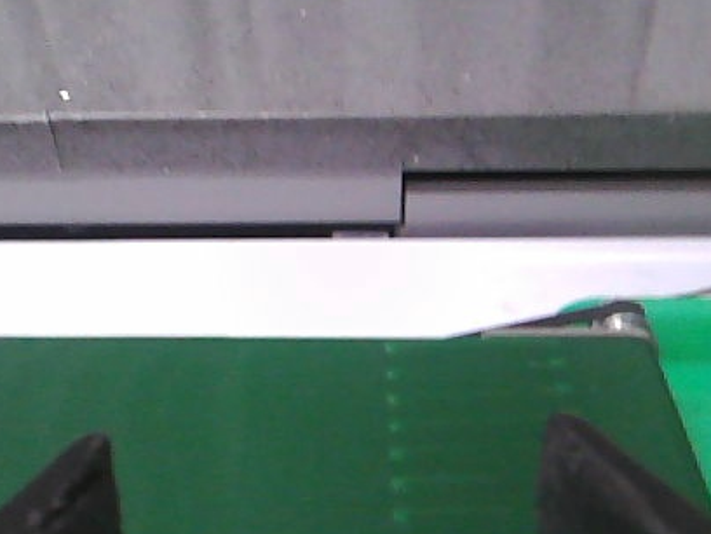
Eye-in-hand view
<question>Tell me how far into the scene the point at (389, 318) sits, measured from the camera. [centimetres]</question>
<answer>52.0 centimeters</answer>
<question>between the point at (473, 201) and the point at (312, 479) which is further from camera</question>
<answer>the point at (473, 201)</answer>
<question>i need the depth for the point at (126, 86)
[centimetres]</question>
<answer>55.5 centimeters</answer>
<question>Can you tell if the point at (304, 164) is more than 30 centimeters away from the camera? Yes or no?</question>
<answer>yes</answer>
